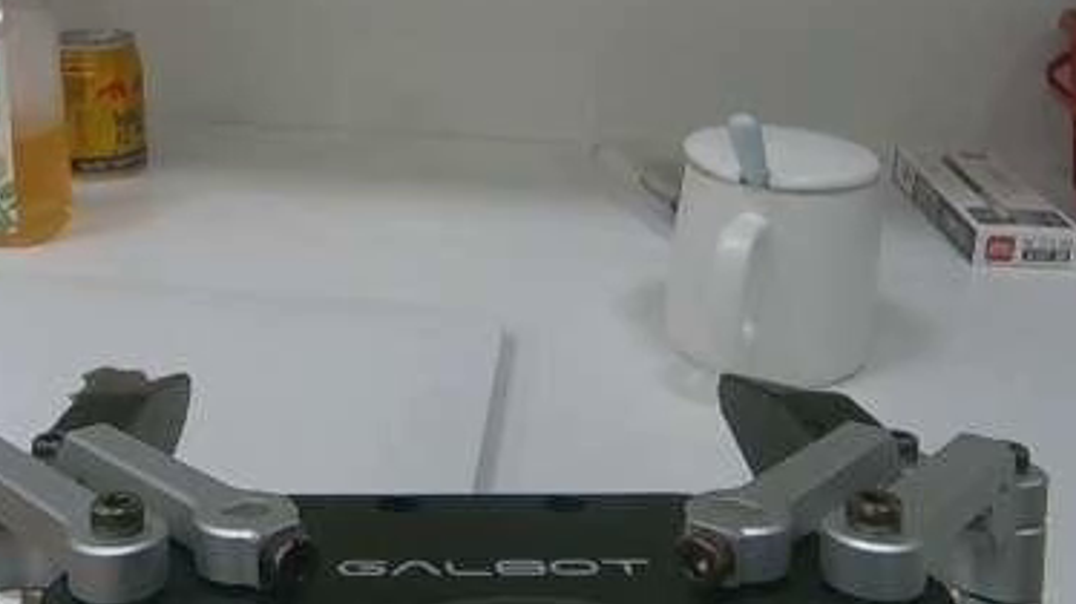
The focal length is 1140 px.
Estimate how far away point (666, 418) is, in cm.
46.6
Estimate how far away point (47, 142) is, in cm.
63.3
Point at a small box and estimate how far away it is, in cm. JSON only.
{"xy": [999, 222], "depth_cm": 61.5}
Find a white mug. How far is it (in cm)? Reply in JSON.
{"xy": [775, 263], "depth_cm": 47.3}
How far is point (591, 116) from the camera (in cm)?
81.5
